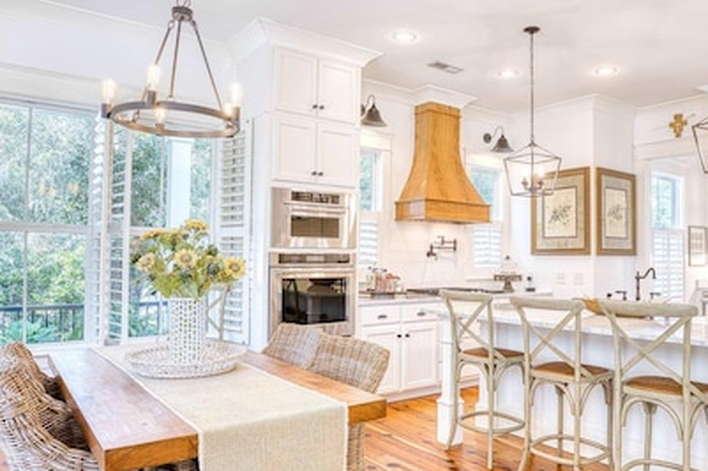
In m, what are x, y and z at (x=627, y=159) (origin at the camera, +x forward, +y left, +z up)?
(5.94, -2.97, 0.83)

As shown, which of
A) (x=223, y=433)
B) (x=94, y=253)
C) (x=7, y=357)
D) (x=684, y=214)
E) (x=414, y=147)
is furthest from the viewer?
(x=684, y=214)

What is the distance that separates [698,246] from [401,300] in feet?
15.3

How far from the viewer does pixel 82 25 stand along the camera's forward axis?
4240 millimetres

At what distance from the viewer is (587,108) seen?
223 inches

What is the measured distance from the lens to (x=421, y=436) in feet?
12.9

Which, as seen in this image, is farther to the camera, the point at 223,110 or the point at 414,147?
the point at 414,147

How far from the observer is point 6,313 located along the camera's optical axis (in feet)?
13.6

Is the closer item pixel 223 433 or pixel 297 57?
pixel 223 433

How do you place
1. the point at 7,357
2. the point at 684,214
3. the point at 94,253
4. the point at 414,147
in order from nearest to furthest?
1. the point at 7,357
2. the point at 94,253
3. the point at 414,147
4. the point at 684,214

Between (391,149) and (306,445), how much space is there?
412cm

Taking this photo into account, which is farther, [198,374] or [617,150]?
[617,150]

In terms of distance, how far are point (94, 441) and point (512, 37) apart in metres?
3.75

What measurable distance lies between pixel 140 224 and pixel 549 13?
327cm

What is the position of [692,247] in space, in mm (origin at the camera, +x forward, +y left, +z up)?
(7009, -4414, -158)

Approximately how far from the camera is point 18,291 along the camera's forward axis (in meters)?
4.16

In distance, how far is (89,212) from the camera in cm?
433

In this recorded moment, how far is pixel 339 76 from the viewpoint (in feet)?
15.1

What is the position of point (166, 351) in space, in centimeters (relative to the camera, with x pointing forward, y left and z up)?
(273, 84, -53)

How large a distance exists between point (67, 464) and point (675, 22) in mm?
4213

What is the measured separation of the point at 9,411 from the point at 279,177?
278 cm

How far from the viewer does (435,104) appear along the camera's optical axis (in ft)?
18.5

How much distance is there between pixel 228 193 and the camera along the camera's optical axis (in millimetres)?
4580
